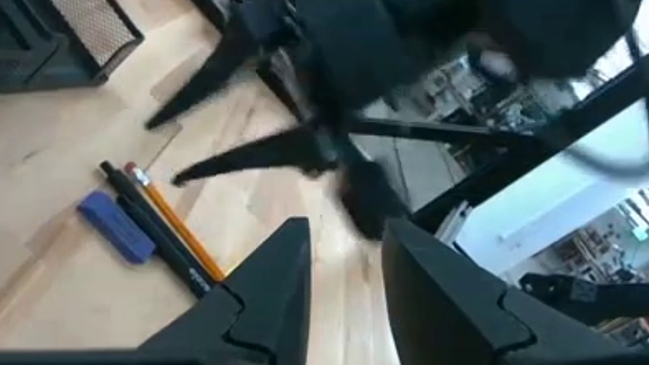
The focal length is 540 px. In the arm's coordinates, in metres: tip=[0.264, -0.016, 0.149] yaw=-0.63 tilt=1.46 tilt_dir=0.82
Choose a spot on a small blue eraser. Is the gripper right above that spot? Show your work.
Small blue eraser: at (103, 213)
Where the gripper would land: below the image
Error right in the image ≈ 0.006 m
Error up in the image ≈ 0.169 m
Image right, in the arm's axes = (cos(yaw), sin(yaw)) = (cos(-0.63), sin(-0.63)) = (0.808, -0.589)
Image up, in the arm's axes = (-sin(yaw), cos(yaw)) = (0.589, 0.808)
Move = error right * image right + error up * image up = 0.006 * (0.808, -0.589) + 0.169 * (0.589, 0.808) = (0.104, 0.133) m
New position = tip + move = (0.264, -0.016) + (0.104, 0.133) = (0.368, 0.117) m
Distance to move = sqrt(0.104^2 + 0.133^2) = 0.169 m
Lined up (within 0.02 m)? 0.169 >= 0.02, so no
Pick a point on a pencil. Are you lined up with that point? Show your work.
Pencil: at (139, 175)
Where the gripper would land: below the image
Error right in the image ≈ 0.016 m
Error up in the image ≈ 0.226 m
Image right, in the arm's axes = (cos(yaw), sin(yaw)) = (cos(-0.63), sin(-0.63)) = (0.808, -0.589)
Image up, in the arm's axes = (-sin(yaw), cos(yaw)) = (0.589, 0.808)
Move = error right * image right + error up * image up = 0.016 * (0.808, -0.589) + 0.226 * (0.589, 0.808) = (0.146, 0.173) m
New position = tip + move = (0.264, -0.016) + (0.146, 0.173) = (0.410, 0.157) m
Distance to move = sqrt(0.146^2 + 0.173^2) = 0.226 m
Lined up (within 0.02 m)? 0.226 >= 0.02, so no
